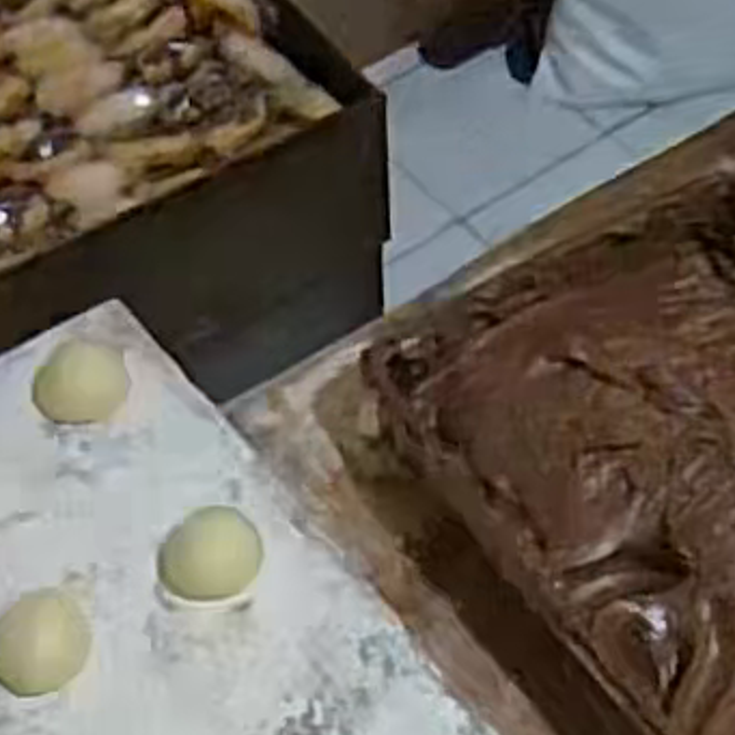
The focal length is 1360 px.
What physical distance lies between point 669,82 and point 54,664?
1.766 metres

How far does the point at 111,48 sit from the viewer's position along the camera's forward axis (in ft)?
4.788

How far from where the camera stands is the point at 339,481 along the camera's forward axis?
2.599ft

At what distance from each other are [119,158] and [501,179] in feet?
3.793

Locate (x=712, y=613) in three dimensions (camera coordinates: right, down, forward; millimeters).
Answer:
(187, 133, 727)

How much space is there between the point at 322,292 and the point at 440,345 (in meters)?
0.668

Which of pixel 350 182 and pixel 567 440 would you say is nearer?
pixel 567 440

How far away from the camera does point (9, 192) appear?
52.69 inches

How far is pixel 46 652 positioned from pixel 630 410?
0.341 metres

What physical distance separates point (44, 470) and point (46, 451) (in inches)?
0.48

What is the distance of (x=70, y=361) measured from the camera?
2.735 feet

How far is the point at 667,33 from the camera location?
2.172 meters

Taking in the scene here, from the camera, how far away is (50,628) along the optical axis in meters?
0.699

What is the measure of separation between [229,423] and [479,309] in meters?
0.164

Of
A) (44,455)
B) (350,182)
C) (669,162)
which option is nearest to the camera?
(44,455)

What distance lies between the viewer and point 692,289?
2.792ft

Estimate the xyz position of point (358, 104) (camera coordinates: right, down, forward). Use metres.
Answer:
(-0.008, -0.273, 1.421)

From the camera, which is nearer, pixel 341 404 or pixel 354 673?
pixel 354 673

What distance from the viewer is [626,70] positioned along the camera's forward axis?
7.340 ft

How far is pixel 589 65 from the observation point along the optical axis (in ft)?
7.476

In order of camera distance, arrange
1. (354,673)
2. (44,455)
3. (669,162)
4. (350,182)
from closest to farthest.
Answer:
(354,673)
(44,455)
(669,162)
(350,182)

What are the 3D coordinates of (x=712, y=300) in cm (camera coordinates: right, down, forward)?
(21.5, -4.1, 84.2)
